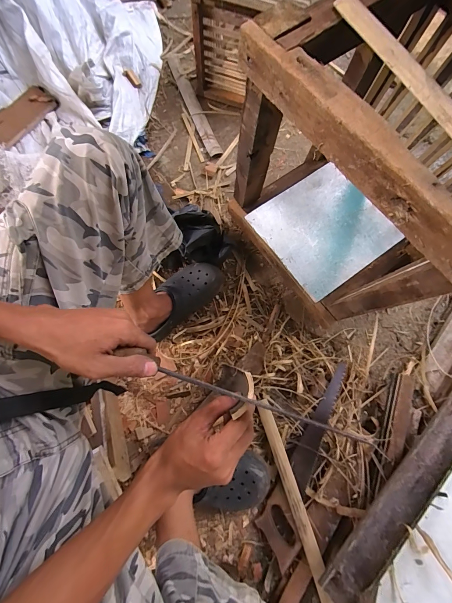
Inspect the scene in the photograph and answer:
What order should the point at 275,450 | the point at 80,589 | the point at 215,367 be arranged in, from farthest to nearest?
the point at 215,367 → the point at 275,450 → the point at 80,589

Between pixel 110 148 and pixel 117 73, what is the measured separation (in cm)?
84.2

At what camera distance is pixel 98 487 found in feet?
1.480

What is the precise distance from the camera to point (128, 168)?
1.193 feet

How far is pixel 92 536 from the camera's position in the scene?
0.328m

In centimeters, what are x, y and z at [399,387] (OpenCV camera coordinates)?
(40.0, 18.4, 70.0)

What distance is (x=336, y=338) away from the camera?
80.8cm

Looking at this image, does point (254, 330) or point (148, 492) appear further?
point (254, 330)

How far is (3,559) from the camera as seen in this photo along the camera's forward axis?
13.87 inches

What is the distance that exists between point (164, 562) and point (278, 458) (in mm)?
302

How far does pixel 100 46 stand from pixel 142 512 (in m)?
1.341

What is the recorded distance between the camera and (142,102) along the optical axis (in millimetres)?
928

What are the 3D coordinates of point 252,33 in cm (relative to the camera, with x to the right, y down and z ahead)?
(3.3, -33.4, 31.7)

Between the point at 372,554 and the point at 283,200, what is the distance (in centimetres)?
77.0

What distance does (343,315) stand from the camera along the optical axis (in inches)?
25.42

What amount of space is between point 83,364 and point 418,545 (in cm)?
76.3

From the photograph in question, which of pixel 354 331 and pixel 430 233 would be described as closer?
pixel 430 233

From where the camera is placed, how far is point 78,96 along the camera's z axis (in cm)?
85.8

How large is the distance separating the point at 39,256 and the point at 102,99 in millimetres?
826

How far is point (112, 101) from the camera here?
899mm

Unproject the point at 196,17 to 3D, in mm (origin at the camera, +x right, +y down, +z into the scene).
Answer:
(-83, -819, 725)

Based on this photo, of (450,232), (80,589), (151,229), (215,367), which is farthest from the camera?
(215,367)

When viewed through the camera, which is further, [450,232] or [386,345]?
[386,345]
